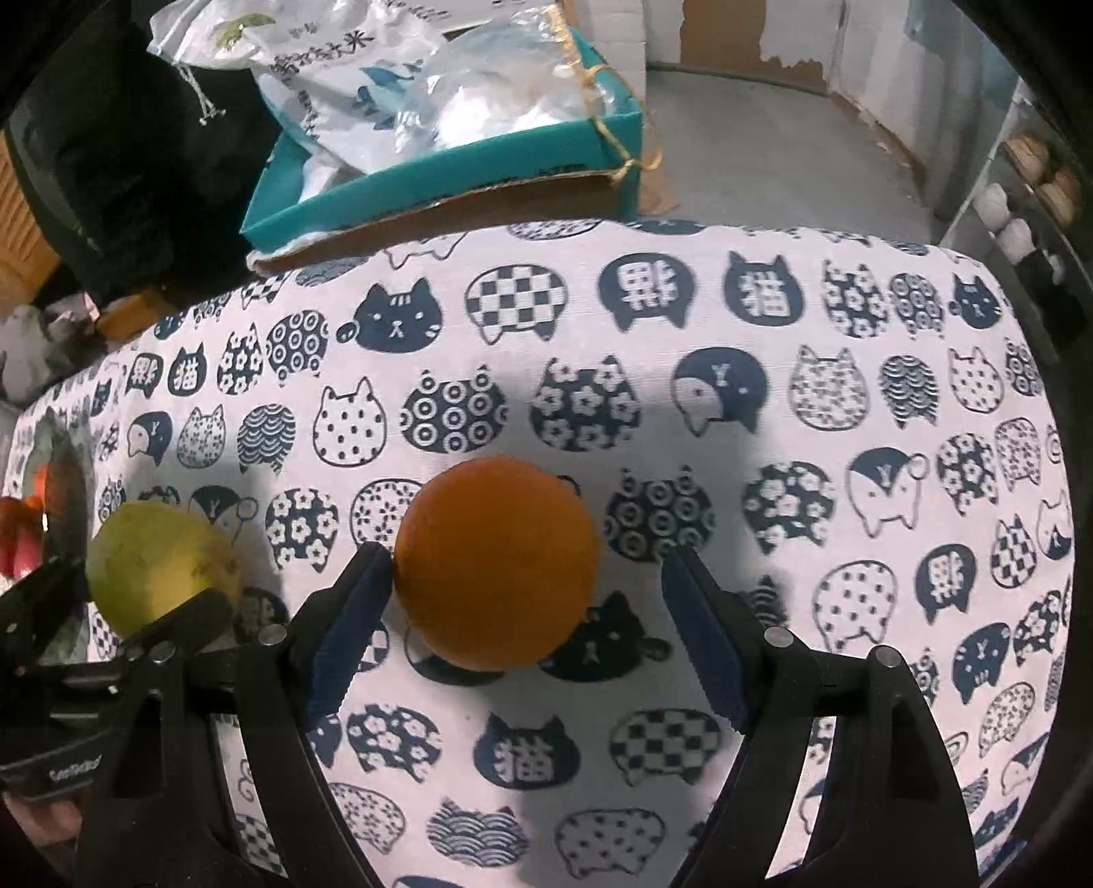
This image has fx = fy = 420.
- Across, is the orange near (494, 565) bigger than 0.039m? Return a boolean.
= true
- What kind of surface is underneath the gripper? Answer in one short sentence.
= It is a surface covered by a white cloth printed with dark blue cats.
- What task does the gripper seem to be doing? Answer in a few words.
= picking up a piece of fruit
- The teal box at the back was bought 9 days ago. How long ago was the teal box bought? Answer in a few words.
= 9 days ago
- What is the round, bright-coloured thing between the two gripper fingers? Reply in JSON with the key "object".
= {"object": "orange"}
